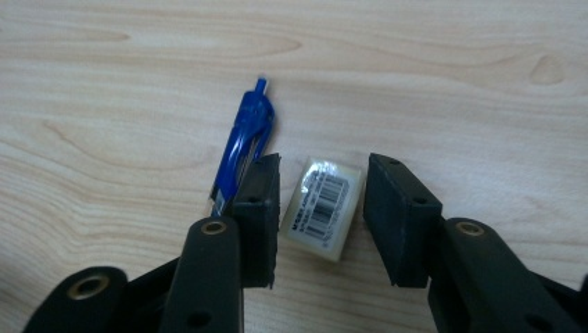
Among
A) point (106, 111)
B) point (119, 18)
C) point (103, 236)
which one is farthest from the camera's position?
point (119, 18)

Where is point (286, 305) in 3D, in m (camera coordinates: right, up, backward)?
(-0.003, -0.049, -0.106)

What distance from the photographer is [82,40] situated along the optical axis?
0.562 feet

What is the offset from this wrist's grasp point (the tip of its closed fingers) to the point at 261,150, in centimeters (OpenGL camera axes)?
(-2.2, 1.3, -1.2)

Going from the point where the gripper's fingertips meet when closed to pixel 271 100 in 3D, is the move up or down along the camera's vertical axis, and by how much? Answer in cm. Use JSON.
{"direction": "up", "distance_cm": 3.6}

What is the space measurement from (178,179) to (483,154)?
12.4 cm

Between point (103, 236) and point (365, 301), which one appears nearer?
point (365, 301)

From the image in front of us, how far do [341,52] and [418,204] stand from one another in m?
0.095

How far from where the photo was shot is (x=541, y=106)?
118mm

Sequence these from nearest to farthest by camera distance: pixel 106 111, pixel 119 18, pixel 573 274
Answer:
pixel 573 274 → pixel 106 111 → pixel 119 18

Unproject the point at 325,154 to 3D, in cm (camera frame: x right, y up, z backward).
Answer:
(1.3, 0.5, -12.4)

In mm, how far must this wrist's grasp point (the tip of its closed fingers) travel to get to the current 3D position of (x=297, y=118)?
34

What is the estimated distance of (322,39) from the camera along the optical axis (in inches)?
5.72

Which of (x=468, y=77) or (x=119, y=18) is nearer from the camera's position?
(x=468, y=77)

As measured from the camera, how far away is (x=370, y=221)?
0.108m

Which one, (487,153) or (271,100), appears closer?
(487,153)

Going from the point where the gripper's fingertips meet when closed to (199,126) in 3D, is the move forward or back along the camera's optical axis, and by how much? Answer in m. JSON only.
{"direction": "forward", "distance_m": 0.026}

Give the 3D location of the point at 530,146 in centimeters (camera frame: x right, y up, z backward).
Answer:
(8.9, 0.7, -11.3)

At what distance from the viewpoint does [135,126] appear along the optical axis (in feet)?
0.472

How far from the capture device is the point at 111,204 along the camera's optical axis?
131 mm

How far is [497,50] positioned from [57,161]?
207 millimetres

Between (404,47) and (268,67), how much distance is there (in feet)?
0.207

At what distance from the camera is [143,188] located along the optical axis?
0.132m

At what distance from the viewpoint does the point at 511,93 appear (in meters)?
0.121

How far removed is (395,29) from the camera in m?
0.141

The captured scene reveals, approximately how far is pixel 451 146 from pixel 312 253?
6.9 centimetres
